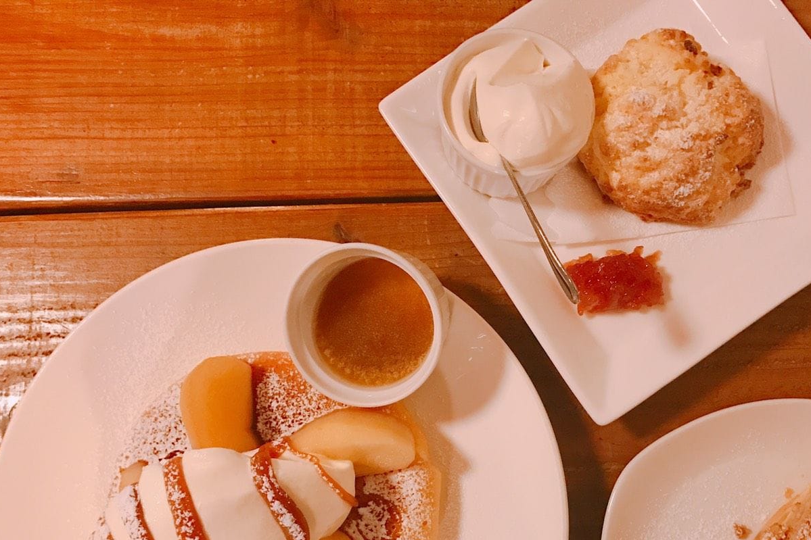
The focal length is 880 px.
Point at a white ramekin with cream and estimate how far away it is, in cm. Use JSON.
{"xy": [513, 109], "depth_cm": 38.2}
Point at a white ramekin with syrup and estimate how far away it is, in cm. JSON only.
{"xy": [366, 324], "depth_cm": 39.3}
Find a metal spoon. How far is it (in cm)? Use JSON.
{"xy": [527, 207], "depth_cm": 40.2}
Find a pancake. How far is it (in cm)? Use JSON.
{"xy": [371, 526], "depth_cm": 38.8}
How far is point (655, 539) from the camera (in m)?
0.427
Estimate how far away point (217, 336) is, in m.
0.404
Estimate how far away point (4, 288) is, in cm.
43.2
